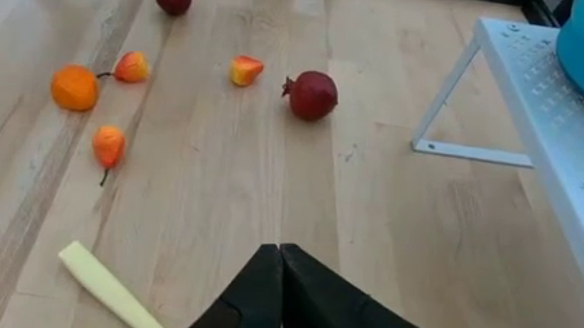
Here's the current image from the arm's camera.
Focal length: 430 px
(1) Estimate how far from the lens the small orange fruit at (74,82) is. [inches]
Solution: 16 in
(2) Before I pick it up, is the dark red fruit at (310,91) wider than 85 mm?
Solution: No
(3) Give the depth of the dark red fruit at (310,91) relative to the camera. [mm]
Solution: 417 mm
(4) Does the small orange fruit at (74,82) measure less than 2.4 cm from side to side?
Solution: No
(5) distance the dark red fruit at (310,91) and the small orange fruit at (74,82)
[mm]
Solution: 223 mm
